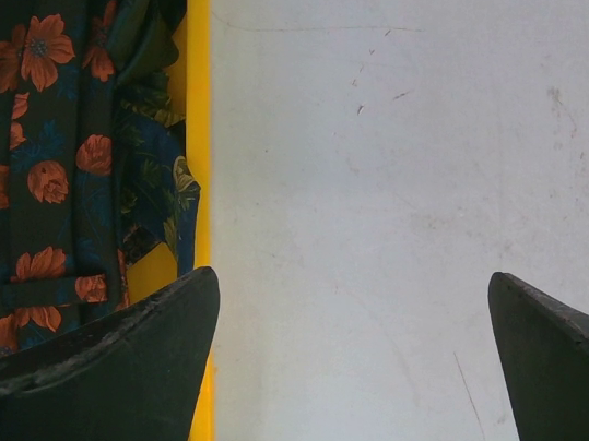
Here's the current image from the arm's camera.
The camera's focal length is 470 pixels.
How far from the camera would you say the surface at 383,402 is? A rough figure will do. 32 centimeters
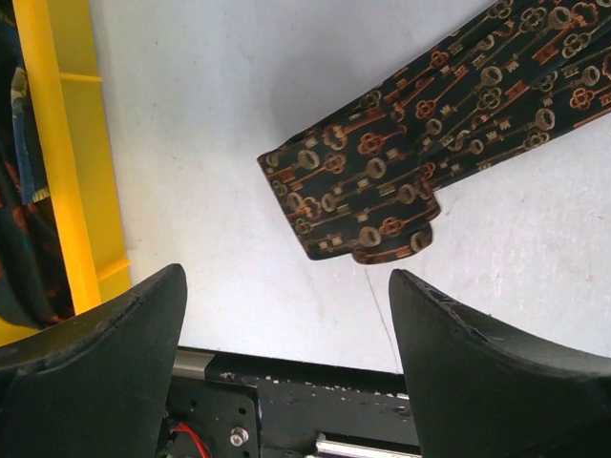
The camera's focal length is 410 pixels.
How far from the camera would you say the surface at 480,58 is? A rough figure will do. 21 centimeters
